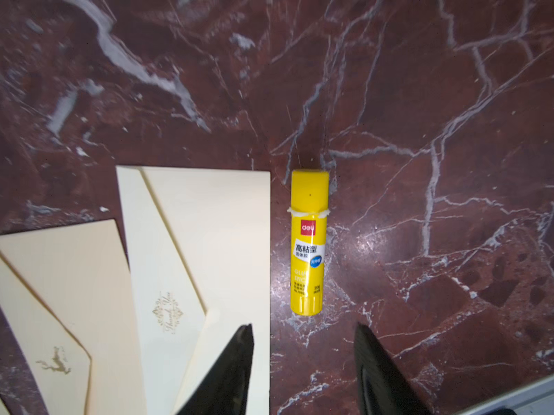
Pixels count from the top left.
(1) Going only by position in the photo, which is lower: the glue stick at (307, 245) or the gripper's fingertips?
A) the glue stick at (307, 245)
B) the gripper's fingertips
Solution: B) the gripper's fingertips
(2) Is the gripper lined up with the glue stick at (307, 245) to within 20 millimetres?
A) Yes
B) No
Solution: A) Yes
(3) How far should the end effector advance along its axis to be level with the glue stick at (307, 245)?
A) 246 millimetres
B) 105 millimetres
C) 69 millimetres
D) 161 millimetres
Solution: C) 69 millimetres
